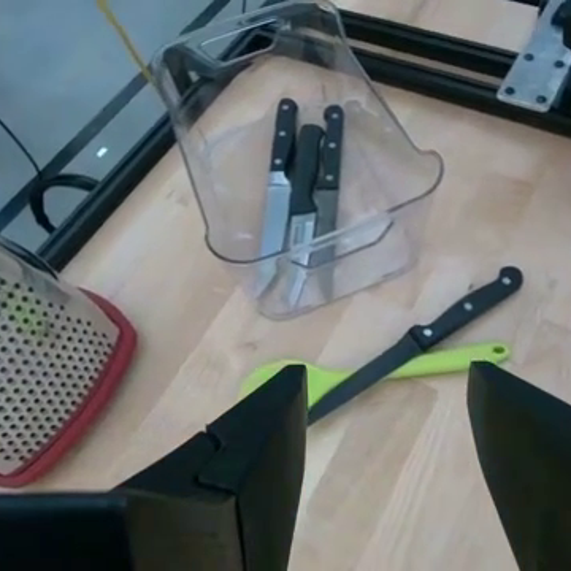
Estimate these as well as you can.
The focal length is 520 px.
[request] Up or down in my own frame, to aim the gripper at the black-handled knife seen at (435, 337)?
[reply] Down
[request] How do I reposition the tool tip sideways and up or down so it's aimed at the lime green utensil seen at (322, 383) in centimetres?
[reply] Left: 2.1cm; down: 13.8cm
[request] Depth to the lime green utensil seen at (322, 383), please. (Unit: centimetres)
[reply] About 37.8cm
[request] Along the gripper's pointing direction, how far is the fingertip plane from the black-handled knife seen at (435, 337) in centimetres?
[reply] About 25.3cm
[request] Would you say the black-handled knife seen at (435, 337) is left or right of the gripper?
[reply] Right
